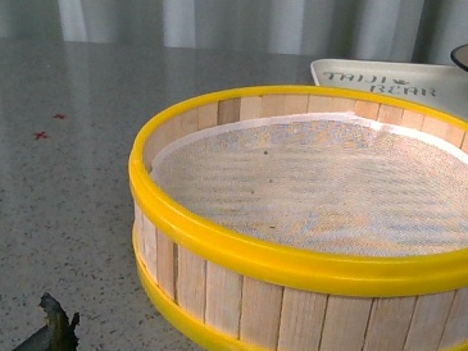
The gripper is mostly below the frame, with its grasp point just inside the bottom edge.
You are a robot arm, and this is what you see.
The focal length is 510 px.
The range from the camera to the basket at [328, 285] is 20 centimeters.
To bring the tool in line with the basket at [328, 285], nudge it right.
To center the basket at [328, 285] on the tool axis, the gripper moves 3 centimeters to the right and 5 centimeters down.
